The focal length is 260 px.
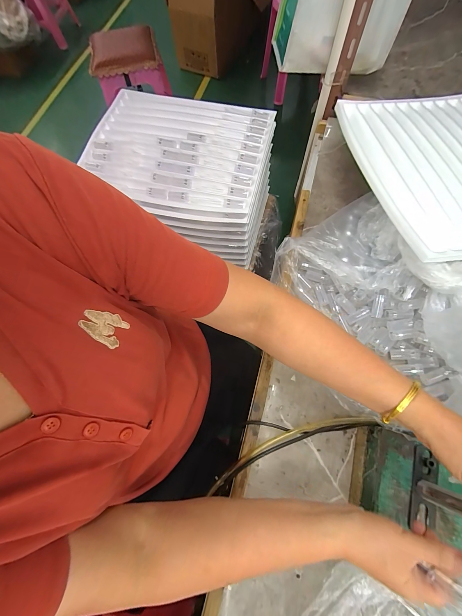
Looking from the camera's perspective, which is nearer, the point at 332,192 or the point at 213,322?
the point at 213,322

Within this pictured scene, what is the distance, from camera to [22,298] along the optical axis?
175 millimetres

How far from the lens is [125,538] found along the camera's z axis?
25.8 centimetres

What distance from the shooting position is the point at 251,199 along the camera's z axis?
53.2cm

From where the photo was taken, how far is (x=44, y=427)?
207mm

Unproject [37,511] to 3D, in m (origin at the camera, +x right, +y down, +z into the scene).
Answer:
(-0.144, 0.152, 0.194)

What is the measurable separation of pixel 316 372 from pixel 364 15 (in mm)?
646

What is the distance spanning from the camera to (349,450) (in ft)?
1.32

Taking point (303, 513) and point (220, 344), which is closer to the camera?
point (303, 513)

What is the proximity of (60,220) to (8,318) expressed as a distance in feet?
0.24

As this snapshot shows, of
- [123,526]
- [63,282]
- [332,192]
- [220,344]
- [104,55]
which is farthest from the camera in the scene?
[104,55]

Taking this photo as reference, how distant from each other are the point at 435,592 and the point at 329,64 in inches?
34.07

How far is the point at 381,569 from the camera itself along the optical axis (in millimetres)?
250

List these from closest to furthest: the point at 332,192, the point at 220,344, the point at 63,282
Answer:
the point at 63,282, the point at 220,344, the point at 332,192

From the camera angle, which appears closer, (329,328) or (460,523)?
(329,328)

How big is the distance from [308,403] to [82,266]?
0.39 meters

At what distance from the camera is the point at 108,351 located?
22.7 centimetres

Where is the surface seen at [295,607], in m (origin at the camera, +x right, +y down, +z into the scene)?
(0.085, 0.394, 0.342)

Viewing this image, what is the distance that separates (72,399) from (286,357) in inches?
8.77

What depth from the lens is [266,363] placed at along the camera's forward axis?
432 mm

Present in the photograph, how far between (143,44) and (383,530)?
68.28 inches

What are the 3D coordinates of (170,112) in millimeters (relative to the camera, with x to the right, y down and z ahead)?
(-145, -466, 619)

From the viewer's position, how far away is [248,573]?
10.27 inches
